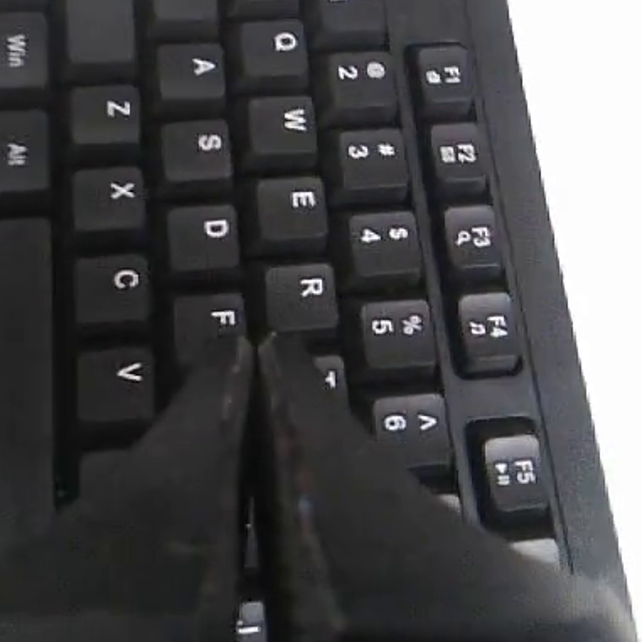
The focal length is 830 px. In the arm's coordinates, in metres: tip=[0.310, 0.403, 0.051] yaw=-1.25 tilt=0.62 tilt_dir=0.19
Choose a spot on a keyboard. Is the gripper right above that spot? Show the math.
Keyboard: pixel (182, 123)
Spot straight below the gripper: (219, 436)
Offset right in the image: about -0.010 m
Offset up in the image: about 0.064 m
Image right, in the arm's axes = (cos(yaw), sin(yaw)) = (cos(-1.25), sin(-1.25)) = (0.315, -0.949)
Image up, in the arm's axes = (-sin(yaw), cos(yaw)) = (0.949, 0.315)
Move = offset right * image right + offset up * image up = -0.010 * (0.315, -0.949) + 0.064 * (0.949, 0.315) = (0.058, 0.030) m
New position = tip + move = (0.310, 0.403) + (0.058, 0.030) = (0.368, 0.433) m
Distance to move = sqrt(0.058^2 + 0.030^2) = 0.065 m
Lined up (within 0.02 m)? 0.065 >= 0.02, so no
